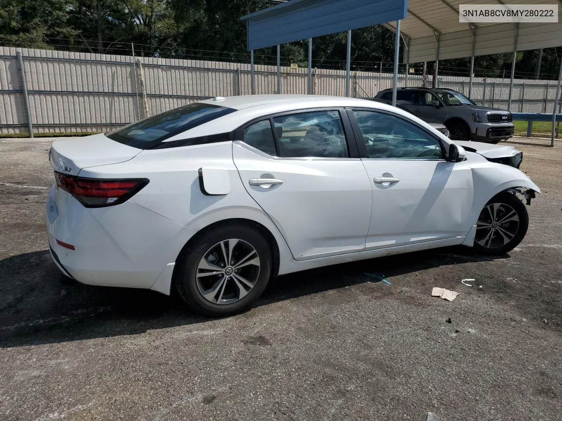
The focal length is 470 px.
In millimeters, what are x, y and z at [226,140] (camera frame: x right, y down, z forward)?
(-397, -506, 3451)

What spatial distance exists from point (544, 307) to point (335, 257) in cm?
173

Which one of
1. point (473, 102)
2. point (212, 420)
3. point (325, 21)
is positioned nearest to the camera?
point (212, 420)

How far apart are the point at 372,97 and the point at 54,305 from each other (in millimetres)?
20446

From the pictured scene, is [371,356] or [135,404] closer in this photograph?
[135,404]

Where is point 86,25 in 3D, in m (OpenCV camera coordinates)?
(-13.61, -12.97, 33.19)

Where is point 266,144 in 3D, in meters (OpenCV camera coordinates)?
(-0.11, -0.50, 3.61)

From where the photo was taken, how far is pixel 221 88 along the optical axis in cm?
1886

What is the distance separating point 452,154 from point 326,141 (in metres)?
1.31

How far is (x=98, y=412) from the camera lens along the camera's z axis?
8.11 feet

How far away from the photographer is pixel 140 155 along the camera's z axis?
319 cm

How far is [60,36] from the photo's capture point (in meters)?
30.5

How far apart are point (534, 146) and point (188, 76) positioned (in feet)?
41.4

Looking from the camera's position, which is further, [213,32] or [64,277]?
[213,32]

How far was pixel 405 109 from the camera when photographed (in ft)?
47.3

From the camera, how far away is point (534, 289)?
4199mm

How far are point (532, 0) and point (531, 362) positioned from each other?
1548cm

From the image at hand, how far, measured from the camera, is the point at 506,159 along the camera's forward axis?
532 centimetres

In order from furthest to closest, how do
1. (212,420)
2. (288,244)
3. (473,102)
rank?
(473,102), (288,244), (212,420)

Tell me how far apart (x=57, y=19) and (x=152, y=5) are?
20.8ft

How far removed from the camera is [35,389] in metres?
2.64

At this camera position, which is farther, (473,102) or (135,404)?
(473,102)

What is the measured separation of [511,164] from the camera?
5.36 meters
